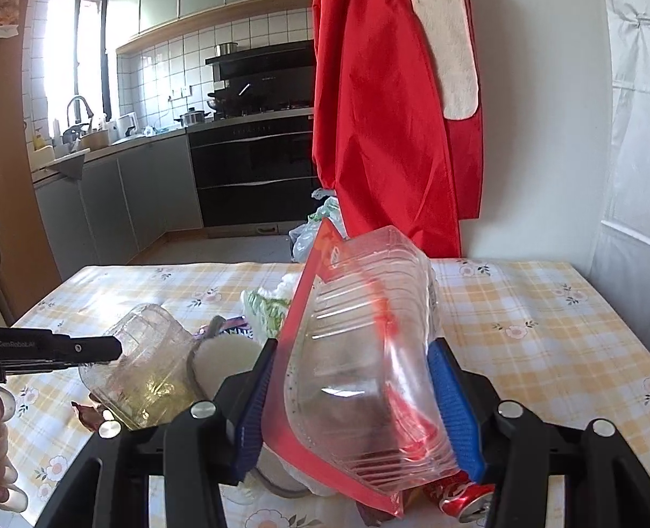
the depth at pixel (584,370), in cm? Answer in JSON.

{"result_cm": 29.6}

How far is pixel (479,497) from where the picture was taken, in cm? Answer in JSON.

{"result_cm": 15.8}

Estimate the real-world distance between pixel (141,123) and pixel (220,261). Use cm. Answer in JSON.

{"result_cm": 170.2}

